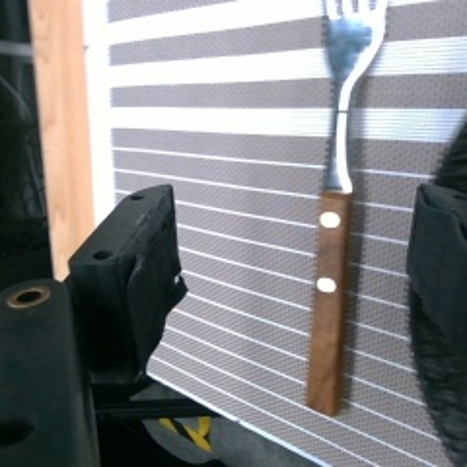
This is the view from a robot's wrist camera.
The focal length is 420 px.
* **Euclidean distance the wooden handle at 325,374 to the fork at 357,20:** 14 centimetres
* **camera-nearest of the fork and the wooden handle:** The fork
